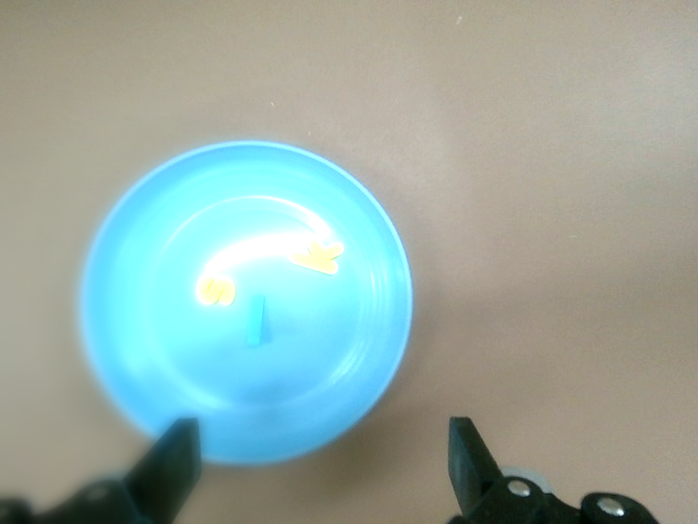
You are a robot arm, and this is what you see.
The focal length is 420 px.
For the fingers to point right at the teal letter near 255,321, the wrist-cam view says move up.
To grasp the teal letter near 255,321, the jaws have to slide left.
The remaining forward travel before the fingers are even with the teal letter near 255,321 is 10.6 centimetres.
